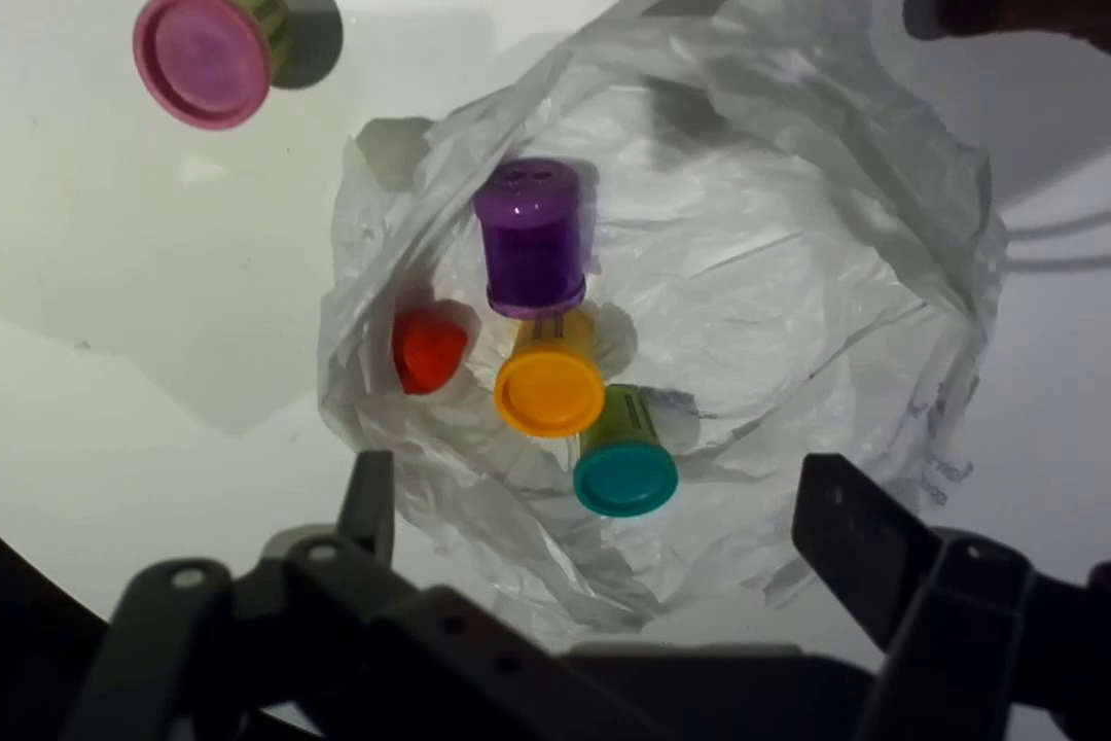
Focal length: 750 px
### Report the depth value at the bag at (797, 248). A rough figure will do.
Roughly 34 cm from the viewpoint.

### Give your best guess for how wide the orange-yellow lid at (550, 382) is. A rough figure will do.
About 5 cm, judging by the image.

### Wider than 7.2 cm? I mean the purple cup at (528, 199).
No

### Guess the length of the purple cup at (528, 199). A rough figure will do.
That's around 7 cm.

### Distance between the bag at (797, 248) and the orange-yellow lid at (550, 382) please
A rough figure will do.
Approximately 12 cm.

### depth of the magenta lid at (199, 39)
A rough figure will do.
27 cm, roughly.

